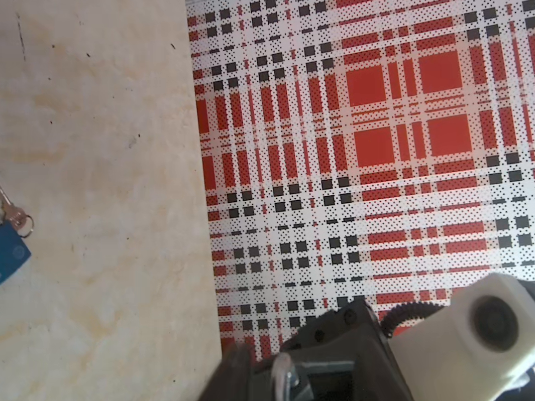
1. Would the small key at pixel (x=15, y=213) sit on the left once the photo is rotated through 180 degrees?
no
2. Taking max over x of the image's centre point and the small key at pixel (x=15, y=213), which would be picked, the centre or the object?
the centre
